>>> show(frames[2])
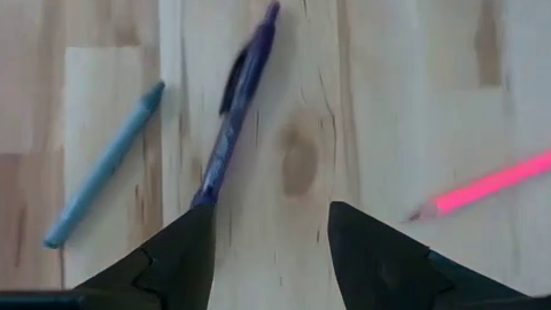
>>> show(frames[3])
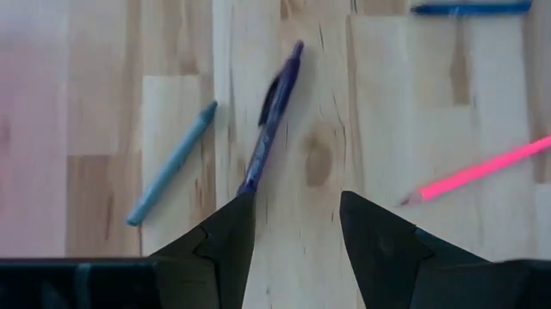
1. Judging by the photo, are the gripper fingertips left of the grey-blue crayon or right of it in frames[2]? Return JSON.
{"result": "right"}
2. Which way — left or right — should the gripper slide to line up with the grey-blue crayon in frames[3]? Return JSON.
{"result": "left"}
